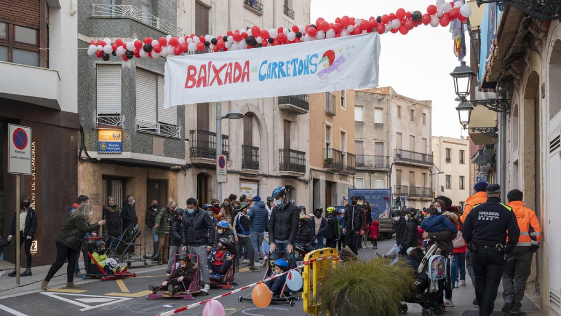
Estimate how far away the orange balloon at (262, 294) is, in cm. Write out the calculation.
Edges: (261, 281), (261, 307)
Real span ≈ 33.2 cm
Apparent span = 307 - 281 = 26 px
Focal length ≈ 640 px
Depth = focal length · real span / apparent span = 640 · 33.2 / 26 = 817.2 cm
